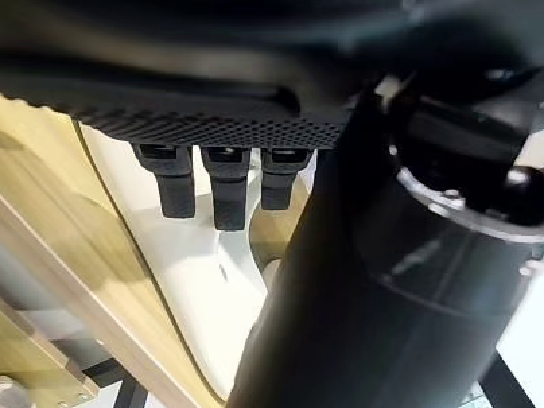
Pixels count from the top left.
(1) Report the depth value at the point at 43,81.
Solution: I'd estimate 5.4 centimeters.
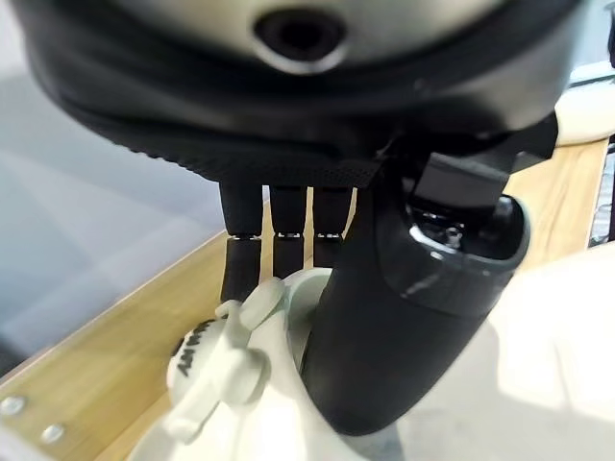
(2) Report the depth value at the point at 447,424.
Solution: I'd estimate 14.0 centimeters.
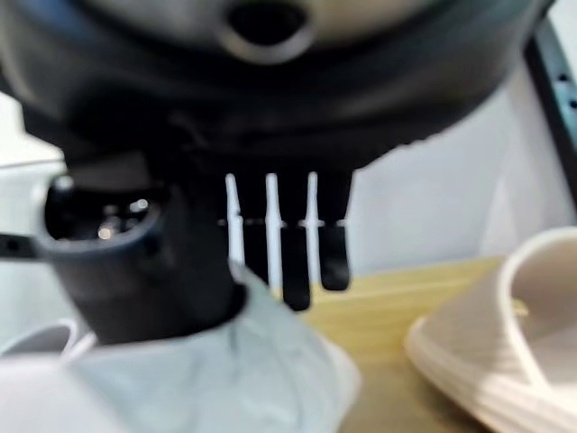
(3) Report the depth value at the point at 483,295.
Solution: I'd estimate 12.5 centimeters.
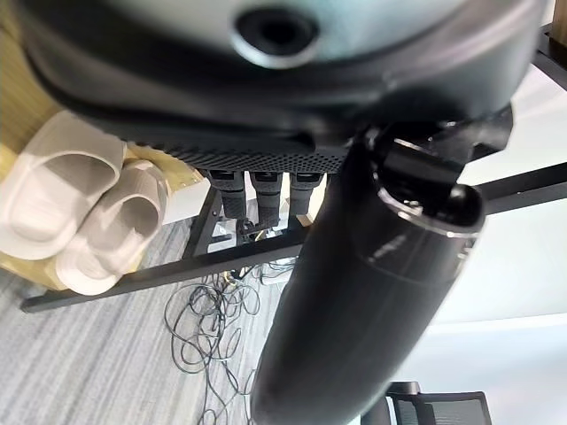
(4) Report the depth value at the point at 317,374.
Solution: I'd estimate 6.1 centimeters.
